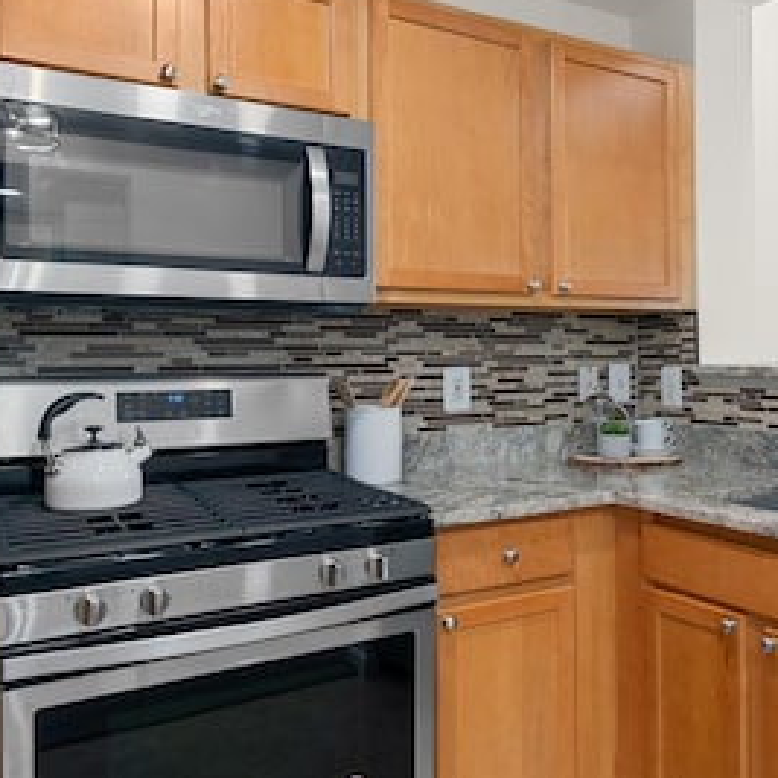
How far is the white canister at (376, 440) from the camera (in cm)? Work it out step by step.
Edges: (374, 403), (374, 486)
Real span ~ 20.4 cm
Span in the image = 486 - 403 = 83 px
Focal length ~ 880 px
Depth = focal length * real span / span in the image = 880 * 20.4 / 83 = 216.3 cm
